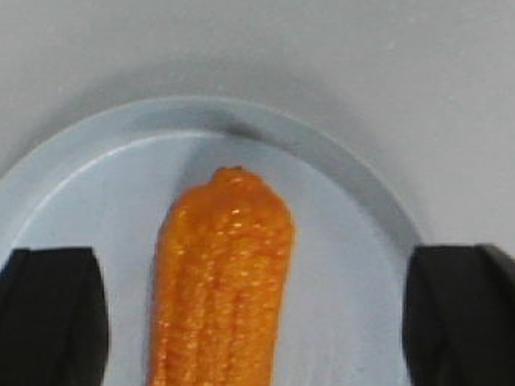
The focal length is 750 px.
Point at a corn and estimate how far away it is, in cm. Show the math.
Location: (226, 235)
Endpoints: (152, 320), (273, 338)
Size in pixels = √((273 - 152)² + (338 - 320)²) = 122 px
Actual size ≈ 3.9 cm
Distance from the camera = focal length · actual size / size in pixels = 750 · 3.9 / 122 = 24.0 cm
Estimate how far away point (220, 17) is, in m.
0.278
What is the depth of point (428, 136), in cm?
27.5
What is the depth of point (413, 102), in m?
0.275
